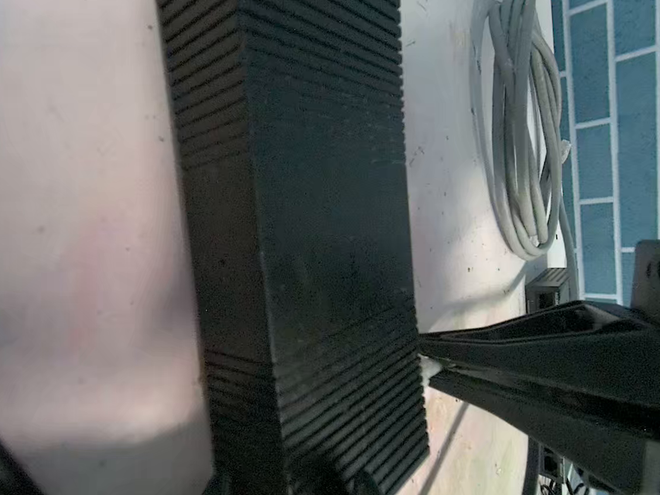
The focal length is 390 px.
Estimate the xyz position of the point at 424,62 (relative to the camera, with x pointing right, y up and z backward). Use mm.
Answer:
(45, 85, -204)

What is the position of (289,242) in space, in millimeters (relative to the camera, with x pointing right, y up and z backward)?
(-10, 1, -85)

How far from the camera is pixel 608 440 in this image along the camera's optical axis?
11.9cm

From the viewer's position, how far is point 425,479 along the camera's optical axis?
195 mm

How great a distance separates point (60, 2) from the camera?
2.82 inches

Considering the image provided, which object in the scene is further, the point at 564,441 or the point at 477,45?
the point at 477,45

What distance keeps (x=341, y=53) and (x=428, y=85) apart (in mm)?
117

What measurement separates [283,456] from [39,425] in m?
0.047

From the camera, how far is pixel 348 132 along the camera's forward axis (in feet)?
0.340

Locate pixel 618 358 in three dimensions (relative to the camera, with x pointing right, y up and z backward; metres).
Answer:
(0.084, -0.031, -0.124)

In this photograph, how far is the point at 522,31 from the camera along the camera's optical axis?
0.273 m

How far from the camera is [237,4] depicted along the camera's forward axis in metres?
0.076

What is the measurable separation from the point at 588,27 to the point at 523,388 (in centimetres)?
52.1

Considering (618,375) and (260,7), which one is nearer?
(260,7)

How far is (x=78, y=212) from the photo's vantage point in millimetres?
73

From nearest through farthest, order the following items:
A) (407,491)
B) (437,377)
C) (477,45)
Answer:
(437,377), (407,491), (477,45)

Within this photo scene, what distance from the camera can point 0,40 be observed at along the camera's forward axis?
0.064 metres

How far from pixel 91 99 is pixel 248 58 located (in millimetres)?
33

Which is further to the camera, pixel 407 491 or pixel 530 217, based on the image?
pixel 530 217

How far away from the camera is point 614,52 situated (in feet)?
1.651

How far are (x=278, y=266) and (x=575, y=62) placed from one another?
579 mm

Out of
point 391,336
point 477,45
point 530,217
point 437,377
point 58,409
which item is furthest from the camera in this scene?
point 530,217

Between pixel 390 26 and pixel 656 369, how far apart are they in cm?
11.8
